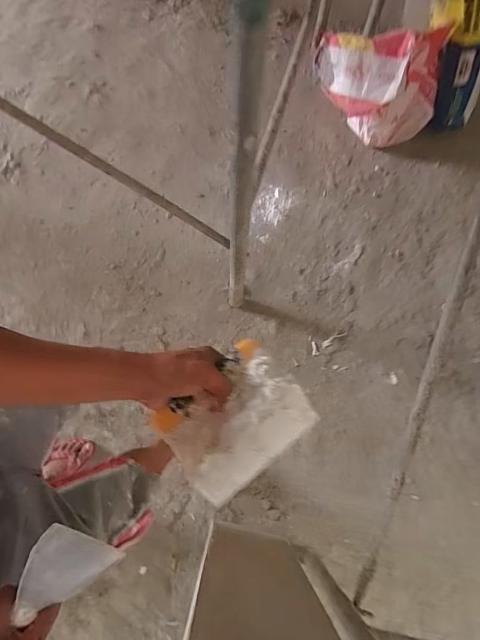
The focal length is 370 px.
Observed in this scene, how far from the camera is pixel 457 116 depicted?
1.36 metres

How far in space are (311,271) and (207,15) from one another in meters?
1.26

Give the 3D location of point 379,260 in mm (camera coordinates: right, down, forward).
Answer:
(483, -201, 1283)

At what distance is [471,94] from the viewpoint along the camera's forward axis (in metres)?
1.33

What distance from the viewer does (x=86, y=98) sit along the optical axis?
1.51 meters

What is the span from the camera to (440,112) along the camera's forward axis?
134.8 cm

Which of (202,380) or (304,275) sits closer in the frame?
(202,380)

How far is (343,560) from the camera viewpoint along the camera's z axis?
1.02m

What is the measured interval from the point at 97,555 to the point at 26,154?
4.754ft

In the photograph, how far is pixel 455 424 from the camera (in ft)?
3.77

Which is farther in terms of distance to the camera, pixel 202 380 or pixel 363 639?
pixel 363 639

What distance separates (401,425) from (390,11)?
1.37m

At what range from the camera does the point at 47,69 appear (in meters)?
1.57

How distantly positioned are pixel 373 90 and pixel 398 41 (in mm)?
127

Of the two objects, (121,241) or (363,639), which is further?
(121,241)

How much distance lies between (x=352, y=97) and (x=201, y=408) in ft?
3.99

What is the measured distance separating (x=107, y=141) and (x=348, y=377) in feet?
4.11

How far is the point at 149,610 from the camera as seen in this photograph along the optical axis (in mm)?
965

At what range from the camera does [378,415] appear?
44.33 inches

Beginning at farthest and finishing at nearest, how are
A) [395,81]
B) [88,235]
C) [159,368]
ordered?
1. [88,235]
2. [395,81]
3. [159,368]

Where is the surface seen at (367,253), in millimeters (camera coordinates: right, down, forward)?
(443, -227, 1289)

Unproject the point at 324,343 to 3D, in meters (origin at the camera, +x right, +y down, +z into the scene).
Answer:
(0.278, 0.078, 1.207)

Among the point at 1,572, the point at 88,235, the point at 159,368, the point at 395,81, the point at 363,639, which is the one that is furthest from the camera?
the point at 88,235
